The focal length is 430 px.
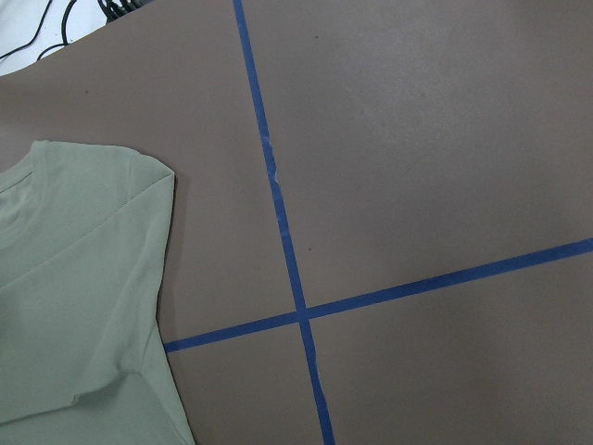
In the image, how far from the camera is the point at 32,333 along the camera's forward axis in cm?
48.8

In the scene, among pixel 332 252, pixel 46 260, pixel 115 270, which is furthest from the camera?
pixel 46 260

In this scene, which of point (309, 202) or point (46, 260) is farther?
point (46, 260)

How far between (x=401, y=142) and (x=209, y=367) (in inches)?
10.98

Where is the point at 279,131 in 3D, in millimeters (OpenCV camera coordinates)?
(-19, -91, 432)

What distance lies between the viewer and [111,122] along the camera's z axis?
50.6cm

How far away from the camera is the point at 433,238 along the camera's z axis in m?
0.366

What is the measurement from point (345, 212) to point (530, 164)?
0.519 feet

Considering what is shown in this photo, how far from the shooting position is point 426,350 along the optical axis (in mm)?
353

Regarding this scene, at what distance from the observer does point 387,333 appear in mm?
365

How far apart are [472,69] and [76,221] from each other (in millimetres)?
447

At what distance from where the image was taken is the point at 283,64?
0.443 meters

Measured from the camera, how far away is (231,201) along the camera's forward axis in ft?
1.431

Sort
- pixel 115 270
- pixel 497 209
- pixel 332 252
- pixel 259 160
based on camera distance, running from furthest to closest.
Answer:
pixel 115 270, pixel 259 160, pixel 332 252, pixel 497 209

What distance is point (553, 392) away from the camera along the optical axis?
0.319 metres

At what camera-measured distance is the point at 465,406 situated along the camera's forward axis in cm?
33.7

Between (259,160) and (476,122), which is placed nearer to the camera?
(476,122)

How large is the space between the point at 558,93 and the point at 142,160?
0.410m

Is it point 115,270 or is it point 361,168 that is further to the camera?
point 115,270

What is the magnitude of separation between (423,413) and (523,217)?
0.584 ft

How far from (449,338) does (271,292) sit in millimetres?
162

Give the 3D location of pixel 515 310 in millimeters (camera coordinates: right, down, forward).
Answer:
(171, 70, 337)

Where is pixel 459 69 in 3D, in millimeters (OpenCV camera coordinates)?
(144, -135, 383)
